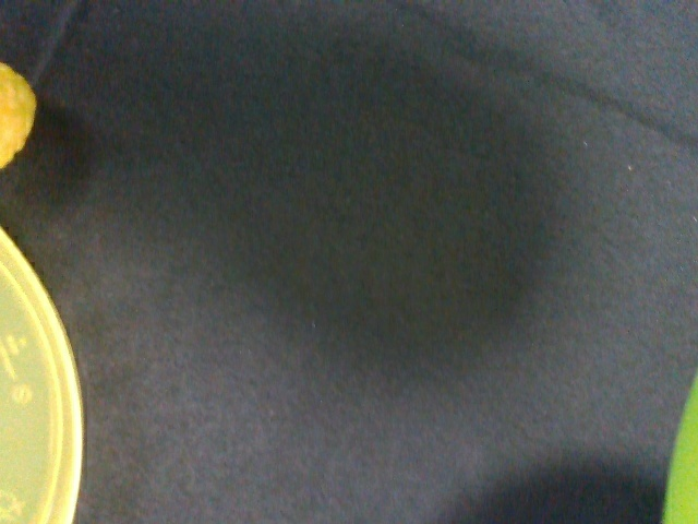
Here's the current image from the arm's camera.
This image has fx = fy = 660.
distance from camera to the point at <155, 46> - 8.3 in
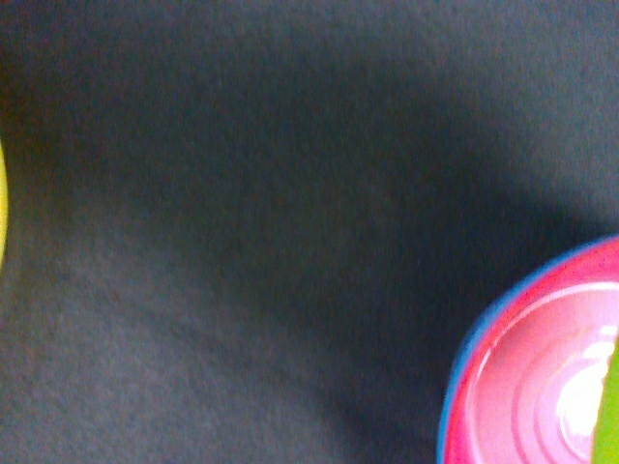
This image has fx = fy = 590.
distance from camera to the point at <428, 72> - 7.7 in
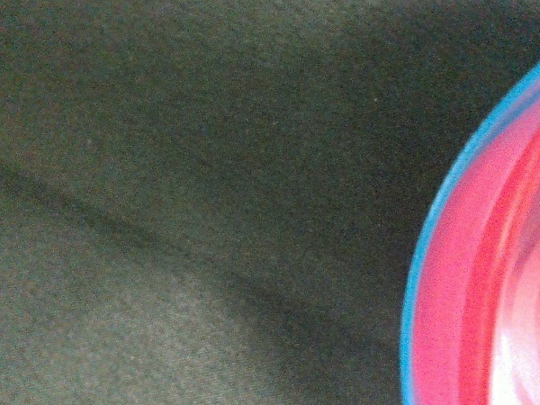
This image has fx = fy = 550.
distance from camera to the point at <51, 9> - 5.3 in
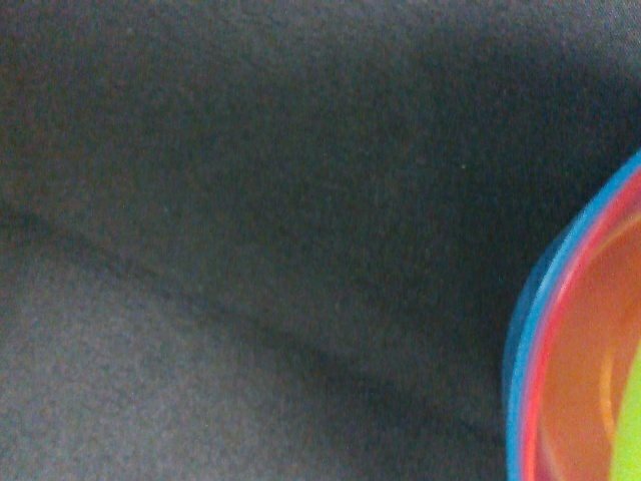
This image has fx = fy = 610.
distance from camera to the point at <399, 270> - 5.6 in
